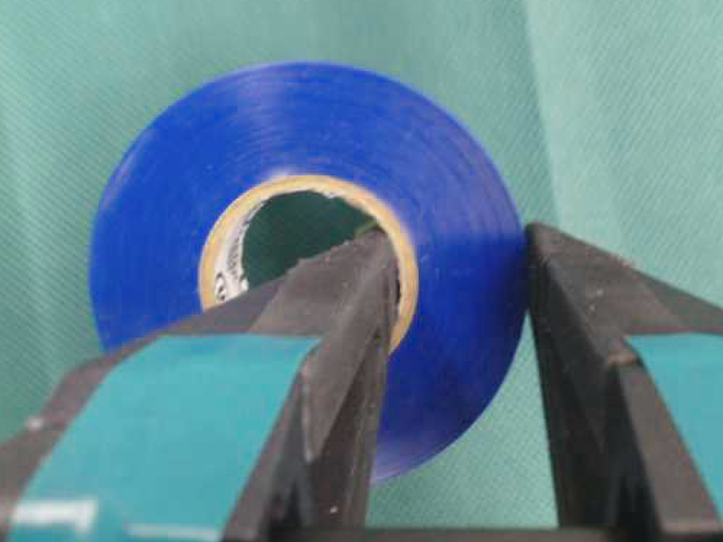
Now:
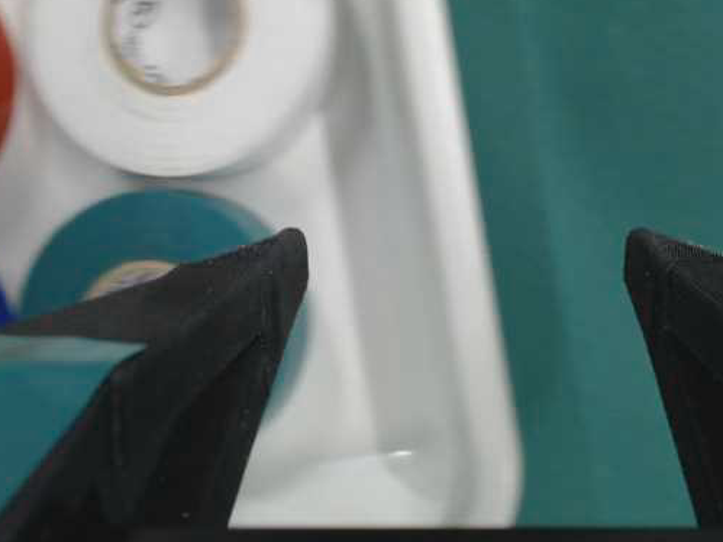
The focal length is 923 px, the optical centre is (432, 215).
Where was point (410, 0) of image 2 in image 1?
out of view
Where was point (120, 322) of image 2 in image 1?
on the gripper
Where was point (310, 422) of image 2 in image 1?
out of view
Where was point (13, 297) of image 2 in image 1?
out of view
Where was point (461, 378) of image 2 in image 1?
out of view
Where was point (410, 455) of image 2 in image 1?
out of view
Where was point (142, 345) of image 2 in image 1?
on the gripper
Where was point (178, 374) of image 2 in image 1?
on the gripper
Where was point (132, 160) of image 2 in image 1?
out of view
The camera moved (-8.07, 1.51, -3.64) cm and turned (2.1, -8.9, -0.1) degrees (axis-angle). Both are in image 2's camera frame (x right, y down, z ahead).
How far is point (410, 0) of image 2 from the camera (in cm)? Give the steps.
Same point in image 1: out of view, so can't triangulate
Estimated depth ≈ 19.7 cm
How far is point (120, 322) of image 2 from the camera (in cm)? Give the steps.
Same point in image 1: it moves with the camera, so can't triangulate
Estimated depth ≈ 11.3 cm
